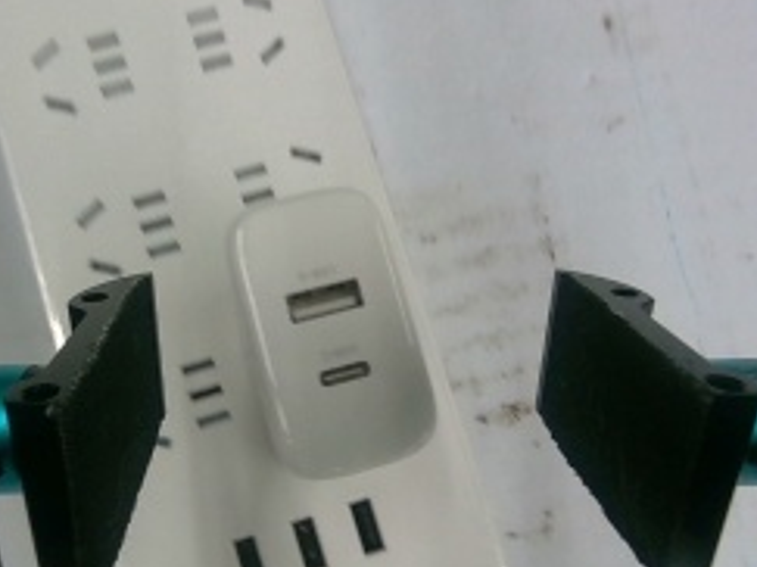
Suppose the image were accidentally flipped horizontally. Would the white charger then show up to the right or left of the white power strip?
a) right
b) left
b) left
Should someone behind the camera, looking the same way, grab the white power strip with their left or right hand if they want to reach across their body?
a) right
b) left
a) right
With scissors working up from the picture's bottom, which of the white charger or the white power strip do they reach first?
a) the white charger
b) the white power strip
a) the white charger
